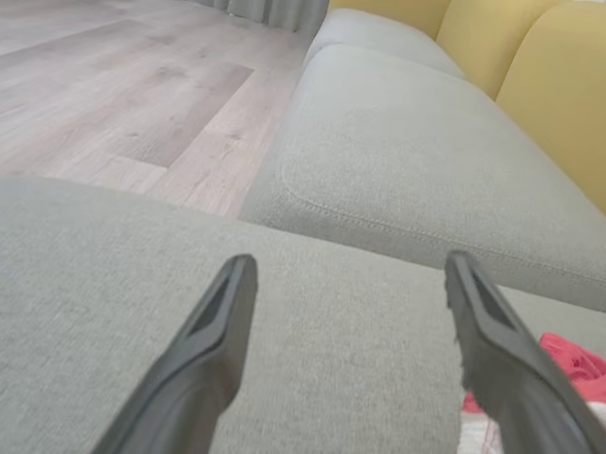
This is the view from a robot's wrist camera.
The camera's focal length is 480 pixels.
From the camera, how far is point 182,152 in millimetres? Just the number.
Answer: 1341
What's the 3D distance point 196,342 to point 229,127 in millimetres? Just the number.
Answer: 1552
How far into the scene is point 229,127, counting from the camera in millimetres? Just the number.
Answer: 1579
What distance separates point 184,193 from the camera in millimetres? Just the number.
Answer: 1146
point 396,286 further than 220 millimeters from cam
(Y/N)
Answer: Y
